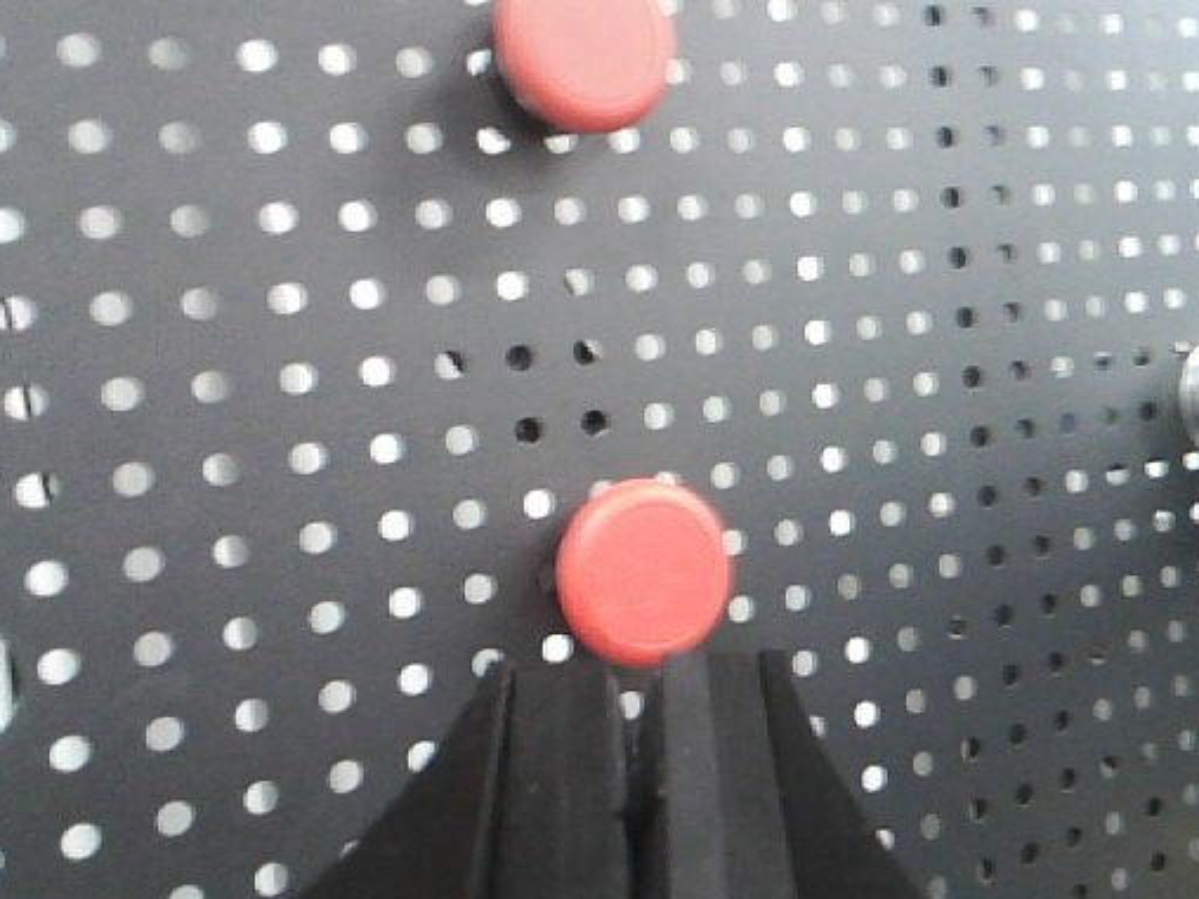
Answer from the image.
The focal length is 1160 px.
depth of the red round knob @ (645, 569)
0.240 m
